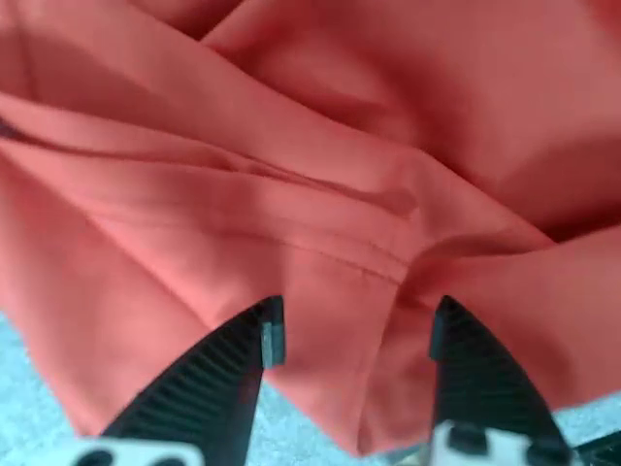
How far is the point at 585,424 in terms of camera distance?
0.229m

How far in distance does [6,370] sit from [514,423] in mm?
179

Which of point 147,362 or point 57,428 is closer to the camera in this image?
point 147,362

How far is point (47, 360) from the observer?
15.0 cm

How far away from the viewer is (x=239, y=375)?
10.0cm

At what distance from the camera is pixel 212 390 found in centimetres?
9.3

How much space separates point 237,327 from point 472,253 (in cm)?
8.7

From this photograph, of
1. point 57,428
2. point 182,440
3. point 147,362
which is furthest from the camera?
point 57,428

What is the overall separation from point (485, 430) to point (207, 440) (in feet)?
0.165

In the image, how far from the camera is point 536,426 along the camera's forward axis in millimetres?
79

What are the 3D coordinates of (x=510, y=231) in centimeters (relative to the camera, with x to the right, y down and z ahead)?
(6.9, -0.1, 14.9)

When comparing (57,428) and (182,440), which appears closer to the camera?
(182,440)

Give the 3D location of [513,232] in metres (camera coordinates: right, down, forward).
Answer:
(0.070, 0.000, 0.149)

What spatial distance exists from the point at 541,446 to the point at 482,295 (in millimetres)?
81

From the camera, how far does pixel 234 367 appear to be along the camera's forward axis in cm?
10.2

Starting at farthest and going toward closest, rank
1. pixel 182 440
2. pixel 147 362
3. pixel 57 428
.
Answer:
pixel 57 428
pixel 147 362
pixel 182 440

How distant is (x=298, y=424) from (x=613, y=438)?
0.176m

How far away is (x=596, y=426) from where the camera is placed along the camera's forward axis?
231 mm

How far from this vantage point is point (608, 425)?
0.231m

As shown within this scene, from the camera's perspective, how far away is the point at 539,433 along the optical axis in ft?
0.254

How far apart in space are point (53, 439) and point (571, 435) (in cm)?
25.7

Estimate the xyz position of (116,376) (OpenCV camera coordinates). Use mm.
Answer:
(-69, 51, 157)
